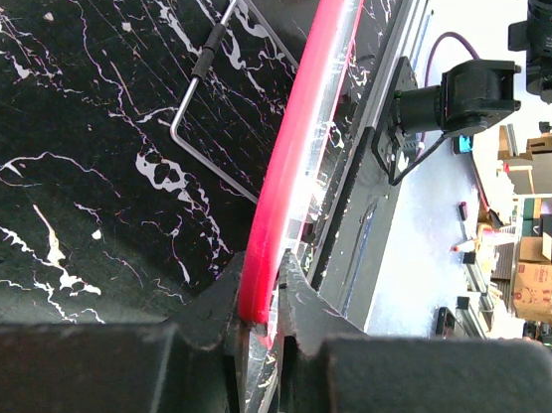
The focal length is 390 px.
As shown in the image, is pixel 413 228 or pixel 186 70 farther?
pixel 413 228

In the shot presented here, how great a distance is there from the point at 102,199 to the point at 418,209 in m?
0.548

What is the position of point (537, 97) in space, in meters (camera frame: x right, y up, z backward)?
(0.312, 0.130, -0.468)

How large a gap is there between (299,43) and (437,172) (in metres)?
0.452

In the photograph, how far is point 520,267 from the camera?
11.301 ft

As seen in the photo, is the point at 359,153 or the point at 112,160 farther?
the point at 359,153

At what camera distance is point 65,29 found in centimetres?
22.0

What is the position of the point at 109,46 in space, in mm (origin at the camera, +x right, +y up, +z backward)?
(-104, 101, -241)

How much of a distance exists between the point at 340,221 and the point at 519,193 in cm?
416.1

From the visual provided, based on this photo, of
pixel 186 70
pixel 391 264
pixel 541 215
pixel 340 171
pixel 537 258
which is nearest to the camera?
pixel 186 70

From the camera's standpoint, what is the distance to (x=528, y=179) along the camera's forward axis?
12.703ft

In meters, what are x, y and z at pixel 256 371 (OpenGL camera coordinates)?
(-0.018, -0.149, -0.344)

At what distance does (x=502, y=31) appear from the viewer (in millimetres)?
785

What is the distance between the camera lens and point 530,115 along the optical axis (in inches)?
19.23

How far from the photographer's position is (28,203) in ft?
0.663

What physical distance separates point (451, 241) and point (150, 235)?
71.0 cm

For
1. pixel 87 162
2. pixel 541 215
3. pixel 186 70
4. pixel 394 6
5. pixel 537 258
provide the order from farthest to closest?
pixel 541 215
pixel 537 258
pixel 394 6
pixel 186 70
pixel 87 162

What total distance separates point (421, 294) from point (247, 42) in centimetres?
51.6

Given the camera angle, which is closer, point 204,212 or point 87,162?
point 87,162

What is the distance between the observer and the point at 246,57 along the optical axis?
339 millimetres

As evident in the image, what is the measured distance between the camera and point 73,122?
22.2cm

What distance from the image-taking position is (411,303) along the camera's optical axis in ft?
2.055

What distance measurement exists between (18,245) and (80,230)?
3.3 cm
